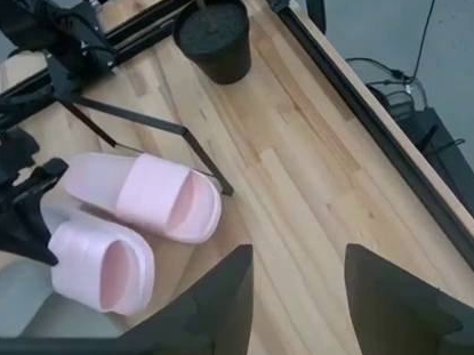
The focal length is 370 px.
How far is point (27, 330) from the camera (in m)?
0.450
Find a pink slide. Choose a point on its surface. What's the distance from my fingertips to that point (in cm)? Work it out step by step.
Where the fingertips would meet: pixel (305, 255), depth ~ 10.9 cm
Pink slide: pixel (102, 265), depth ~ 41.8 cm
Forward = object depth - fingertip depth = 41.8 - 10.9 = 30.9 cm
Right of the fingertips ~ -20.0 cm
Down from the fingertips ~ 6.4 cm
Straight-line distance = sqrt(forward**2 + right**2 + down**2) = sqrt(30.9**2 + (-20.0)**2 + 6.4**2) = 37.4 cm
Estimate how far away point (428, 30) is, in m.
1.612
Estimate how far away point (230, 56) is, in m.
0.568
